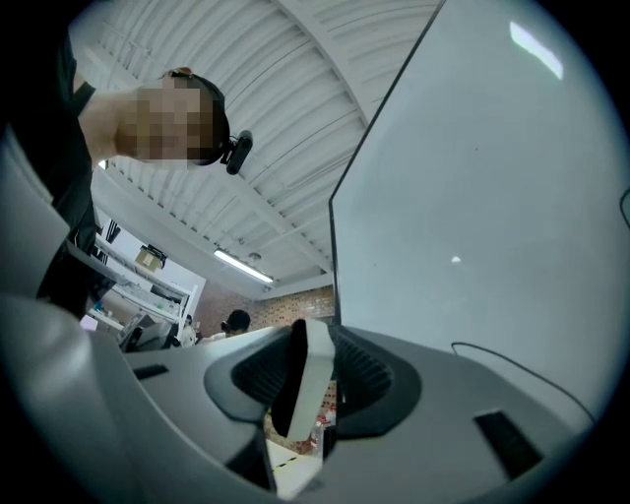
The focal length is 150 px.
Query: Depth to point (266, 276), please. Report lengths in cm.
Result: Point (266, 276) sits about 259 centimetres away.
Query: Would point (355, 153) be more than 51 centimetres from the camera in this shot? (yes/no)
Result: No
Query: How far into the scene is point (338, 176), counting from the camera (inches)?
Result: Depth: 62 inches.
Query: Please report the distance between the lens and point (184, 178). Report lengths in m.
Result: About 1.48 metres from the camera.
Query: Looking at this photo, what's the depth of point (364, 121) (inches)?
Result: The depth is 41 inches.
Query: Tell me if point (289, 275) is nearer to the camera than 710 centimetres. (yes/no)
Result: Yes
